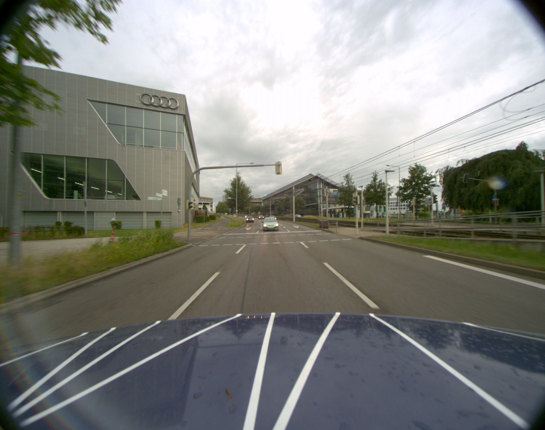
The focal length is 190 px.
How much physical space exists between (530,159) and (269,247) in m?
36.4

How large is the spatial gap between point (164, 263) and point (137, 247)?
6.68ft

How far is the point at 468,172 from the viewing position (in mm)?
28477

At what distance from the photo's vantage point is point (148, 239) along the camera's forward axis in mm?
9657

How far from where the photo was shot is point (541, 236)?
38.1ft

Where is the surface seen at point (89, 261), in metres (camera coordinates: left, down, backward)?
(5.95, 1.43, -6.18)

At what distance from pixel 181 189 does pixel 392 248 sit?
109 ft

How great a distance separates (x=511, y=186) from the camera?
78.6ft

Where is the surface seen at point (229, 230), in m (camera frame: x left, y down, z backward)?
(5.46, 1.67, -23.86)

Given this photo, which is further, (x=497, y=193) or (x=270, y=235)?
(x=497, y=193)

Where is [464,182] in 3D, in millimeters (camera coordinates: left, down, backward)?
(-28516, -5218, -28610)

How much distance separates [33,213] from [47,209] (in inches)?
80.1

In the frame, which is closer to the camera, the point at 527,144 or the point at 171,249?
the point at 171,249

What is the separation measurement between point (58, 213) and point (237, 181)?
26616mm

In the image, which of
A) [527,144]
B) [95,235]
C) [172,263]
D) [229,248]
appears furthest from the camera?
[527,144]

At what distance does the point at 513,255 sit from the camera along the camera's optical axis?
5435 mm

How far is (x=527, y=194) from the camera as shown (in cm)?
2226

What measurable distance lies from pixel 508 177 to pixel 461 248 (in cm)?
2860

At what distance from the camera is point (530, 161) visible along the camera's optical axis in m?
23.7

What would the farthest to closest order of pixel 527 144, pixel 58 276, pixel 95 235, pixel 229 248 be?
pixel 527 144 → pixel 95 235 → pixel 229 248 → pixel 58 276

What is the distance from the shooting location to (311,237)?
1399 cm

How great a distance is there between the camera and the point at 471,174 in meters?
28.0

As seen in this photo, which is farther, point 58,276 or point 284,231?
point 284,231
